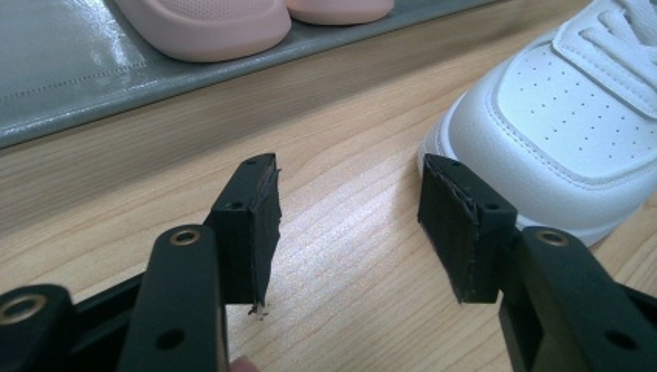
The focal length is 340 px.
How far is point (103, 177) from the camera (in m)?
0.15
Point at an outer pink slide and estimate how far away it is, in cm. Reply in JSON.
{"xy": [199, 30], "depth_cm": 17.1}
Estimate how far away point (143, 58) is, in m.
0.19
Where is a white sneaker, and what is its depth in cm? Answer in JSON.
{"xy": [550, 127], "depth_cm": 13.8}
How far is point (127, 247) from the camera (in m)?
0.14
